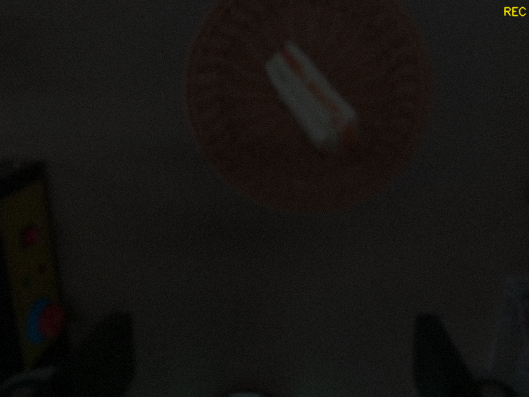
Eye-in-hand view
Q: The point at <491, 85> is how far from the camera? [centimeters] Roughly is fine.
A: ~58 centimeters
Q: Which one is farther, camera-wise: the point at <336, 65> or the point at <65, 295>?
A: the point at <65, 295>
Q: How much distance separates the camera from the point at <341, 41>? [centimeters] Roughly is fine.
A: ~57 centimeters
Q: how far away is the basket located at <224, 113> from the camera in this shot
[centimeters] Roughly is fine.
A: ~61 centimeters
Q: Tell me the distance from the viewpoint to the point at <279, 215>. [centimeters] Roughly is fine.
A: ~67 centimeters
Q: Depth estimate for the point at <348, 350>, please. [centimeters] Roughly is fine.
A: ~73 centimeters
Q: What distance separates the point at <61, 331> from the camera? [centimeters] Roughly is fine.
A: ~74 centimeters
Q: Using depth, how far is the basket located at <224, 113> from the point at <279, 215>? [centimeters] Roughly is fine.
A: ~16 centimeters
